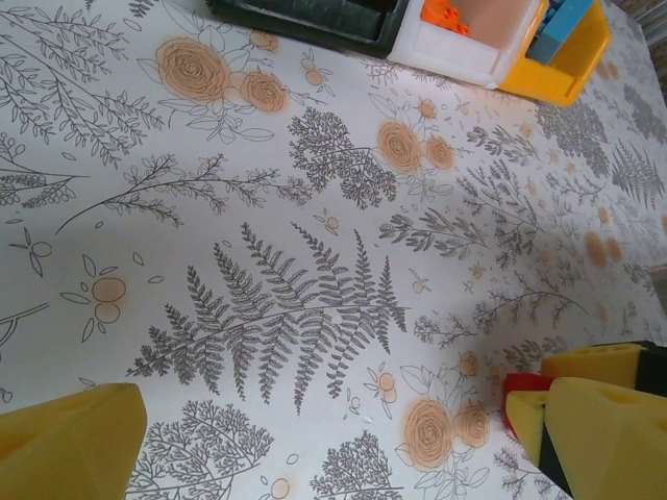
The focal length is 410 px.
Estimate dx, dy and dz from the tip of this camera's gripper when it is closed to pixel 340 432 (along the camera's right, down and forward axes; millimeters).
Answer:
(0, 63, 122)

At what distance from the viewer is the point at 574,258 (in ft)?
1.277

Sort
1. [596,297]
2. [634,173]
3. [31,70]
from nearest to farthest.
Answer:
[31,70] → [596,297] → [634,173]

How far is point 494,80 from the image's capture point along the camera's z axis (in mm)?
334

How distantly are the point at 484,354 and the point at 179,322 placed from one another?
0.209m

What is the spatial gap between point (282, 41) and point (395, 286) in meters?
0.177

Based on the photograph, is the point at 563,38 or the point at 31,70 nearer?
the point at 31,70

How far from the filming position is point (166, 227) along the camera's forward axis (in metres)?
0.196

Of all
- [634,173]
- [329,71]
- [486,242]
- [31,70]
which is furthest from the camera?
[634,173]

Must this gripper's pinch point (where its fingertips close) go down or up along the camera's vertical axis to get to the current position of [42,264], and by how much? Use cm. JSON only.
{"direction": "up", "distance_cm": 2.9}

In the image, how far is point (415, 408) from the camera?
0.806ft

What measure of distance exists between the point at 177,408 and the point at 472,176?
0.275 meters

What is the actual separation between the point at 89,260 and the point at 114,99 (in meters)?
0.082

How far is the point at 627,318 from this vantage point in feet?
1.361

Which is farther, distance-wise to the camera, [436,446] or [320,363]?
[436,446]

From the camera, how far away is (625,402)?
0.252 feet

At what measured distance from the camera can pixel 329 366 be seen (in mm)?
223

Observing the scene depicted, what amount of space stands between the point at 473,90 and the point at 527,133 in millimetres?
79

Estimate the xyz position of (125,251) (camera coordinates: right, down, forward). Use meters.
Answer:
(-0.096, 0.000, 0.184)

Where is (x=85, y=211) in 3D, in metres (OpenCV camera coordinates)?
(-0.112, -0.017, 0.179)

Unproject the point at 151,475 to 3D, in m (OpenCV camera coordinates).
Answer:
(-0.077, 0.093, 0.167)

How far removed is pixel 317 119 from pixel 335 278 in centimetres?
10.5

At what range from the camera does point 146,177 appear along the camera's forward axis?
19.7cm

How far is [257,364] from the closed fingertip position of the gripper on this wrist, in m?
0.118

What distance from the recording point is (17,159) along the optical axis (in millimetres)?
170

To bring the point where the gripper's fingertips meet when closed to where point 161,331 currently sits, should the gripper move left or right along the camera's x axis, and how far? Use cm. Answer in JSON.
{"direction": "left", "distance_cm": 8.2}

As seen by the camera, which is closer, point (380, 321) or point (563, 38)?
point (380, 321)
